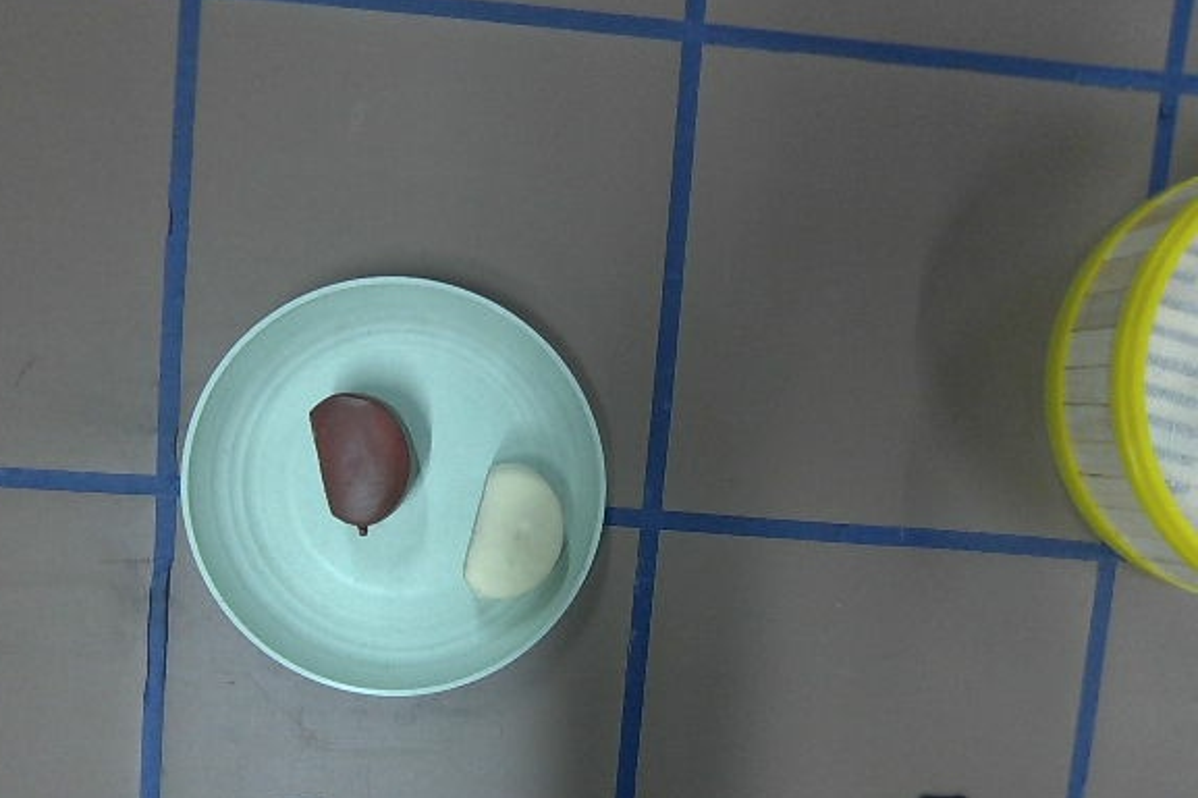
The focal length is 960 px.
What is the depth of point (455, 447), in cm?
48.0
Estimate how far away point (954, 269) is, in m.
0.486
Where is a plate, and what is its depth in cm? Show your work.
Location: (374, 614)
Edge pixels: (183, 486), (605, 486)
Size in pixels = 605 - 183 = 422 px
Real size ≈ 20.1 cm
Depth = focal length · real size / size in pixels = 960 · 20.1 / 422 = 45.7 cm
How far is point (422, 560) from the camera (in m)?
0.485
